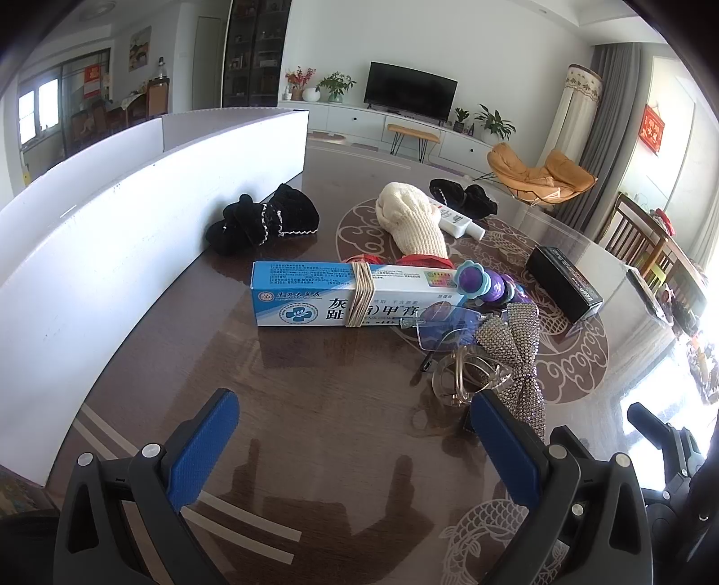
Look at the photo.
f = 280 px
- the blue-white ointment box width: 4.3 cm
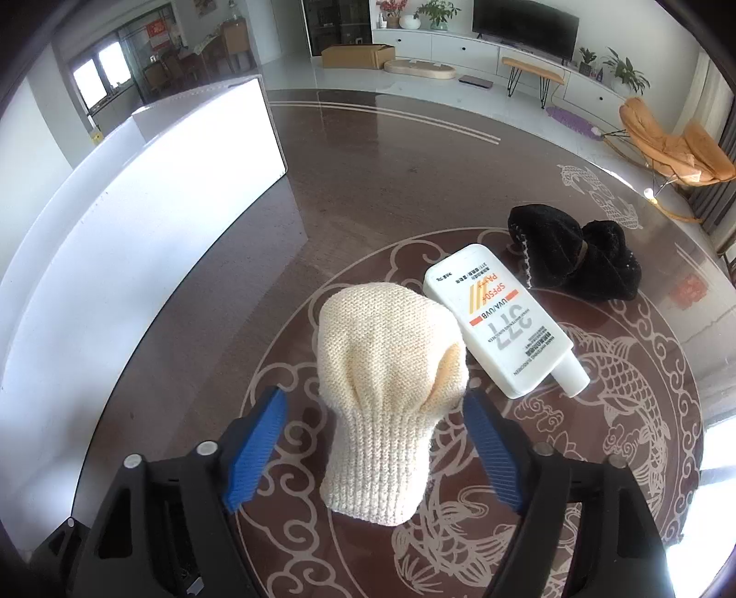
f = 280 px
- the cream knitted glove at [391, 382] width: 5.2 cm
